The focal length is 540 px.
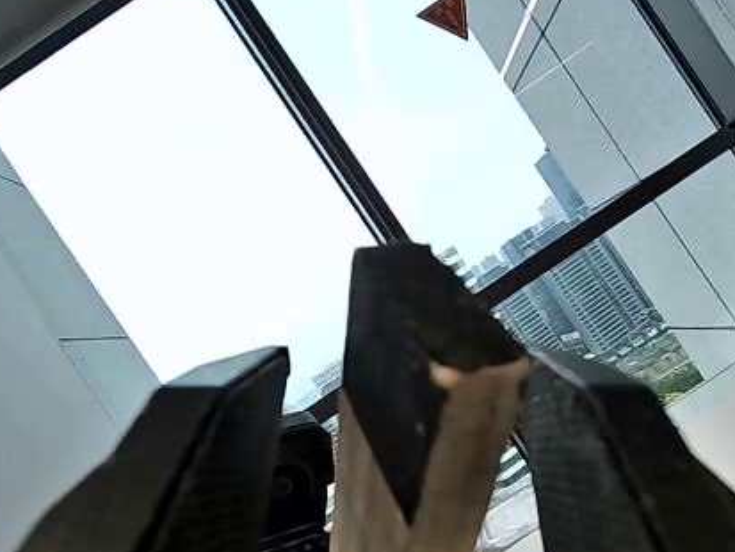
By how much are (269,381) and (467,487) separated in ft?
0.120

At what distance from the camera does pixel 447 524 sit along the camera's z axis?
0.072 meters

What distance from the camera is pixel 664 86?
5.957ft

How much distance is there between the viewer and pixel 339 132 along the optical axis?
70.54 inches

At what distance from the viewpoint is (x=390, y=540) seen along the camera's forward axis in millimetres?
81

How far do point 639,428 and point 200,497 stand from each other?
5.5 cm

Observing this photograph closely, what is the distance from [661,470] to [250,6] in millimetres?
1956

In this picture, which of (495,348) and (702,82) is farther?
(702,82)

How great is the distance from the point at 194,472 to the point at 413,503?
0.029 meters

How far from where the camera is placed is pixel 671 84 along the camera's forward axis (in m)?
1.790

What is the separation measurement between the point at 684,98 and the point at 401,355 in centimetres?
207.5

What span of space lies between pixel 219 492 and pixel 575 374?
0.052 metres

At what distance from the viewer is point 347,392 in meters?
0.102

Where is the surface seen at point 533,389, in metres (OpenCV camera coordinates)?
(0.027, 0.019, 0.086)

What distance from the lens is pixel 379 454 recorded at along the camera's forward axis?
0.273 feet

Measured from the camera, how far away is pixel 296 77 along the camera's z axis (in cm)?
177.4

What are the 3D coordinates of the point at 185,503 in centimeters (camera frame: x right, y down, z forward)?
(-2.1, 2.6, 6.2)

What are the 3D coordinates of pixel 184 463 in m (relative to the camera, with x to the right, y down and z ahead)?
(-0.022, 0.022, 0.064)

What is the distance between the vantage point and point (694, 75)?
169.2cm

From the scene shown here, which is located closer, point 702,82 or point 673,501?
point 673,501
